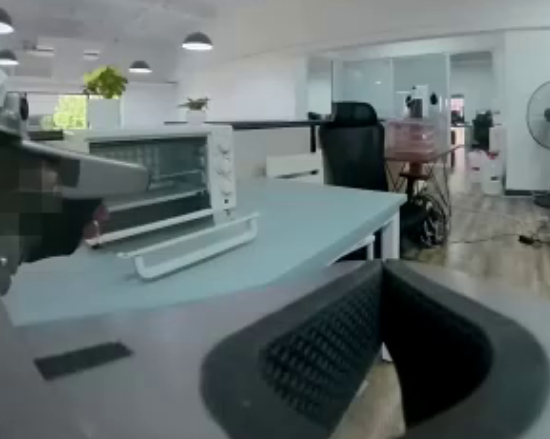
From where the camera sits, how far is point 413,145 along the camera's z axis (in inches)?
81.69

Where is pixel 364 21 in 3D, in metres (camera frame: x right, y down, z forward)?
(1.125, -2.832, 3.373)

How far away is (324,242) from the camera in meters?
0.700

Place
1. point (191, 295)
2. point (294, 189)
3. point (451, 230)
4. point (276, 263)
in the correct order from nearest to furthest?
point (191, 295)
point (276, 263)
point (294, 189)
point (451, 230)

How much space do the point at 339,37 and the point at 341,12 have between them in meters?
0.410

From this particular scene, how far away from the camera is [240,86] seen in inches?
203.41

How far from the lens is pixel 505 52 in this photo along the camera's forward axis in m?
2.202

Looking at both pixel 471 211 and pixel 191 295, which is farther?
pixel 471 211

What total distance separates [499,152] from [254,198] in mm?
3275

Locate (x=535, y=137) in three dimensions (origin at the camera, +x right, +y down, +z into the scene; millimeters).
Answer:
(2743, -720, 2151)

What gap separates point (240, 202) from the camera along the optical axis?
109.7 centimetres

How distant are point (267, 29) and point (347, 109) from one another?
3907 millimetres

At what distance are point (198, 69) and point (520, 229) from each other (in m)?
5.954

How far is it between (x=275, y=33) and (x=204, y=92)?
6.028ft

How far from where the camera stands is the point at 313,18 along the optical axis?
394.7cm

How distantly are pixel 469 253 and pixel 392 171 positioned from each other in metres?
0.872

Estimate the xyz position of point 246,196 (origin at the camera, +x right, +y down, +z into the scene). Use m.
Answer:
(-0.109, -0.085, 1.162)

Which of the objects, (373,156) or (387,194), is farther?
(373,156)

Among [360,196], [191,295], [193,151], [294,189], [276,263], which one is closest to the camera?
[191,295]

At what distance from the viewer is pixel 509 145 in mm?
2547

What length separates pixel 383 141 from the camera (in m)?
1.898

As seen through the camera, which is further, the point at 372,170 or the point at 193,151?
the point at 372,170

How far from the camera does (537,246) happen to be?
1.640 meters
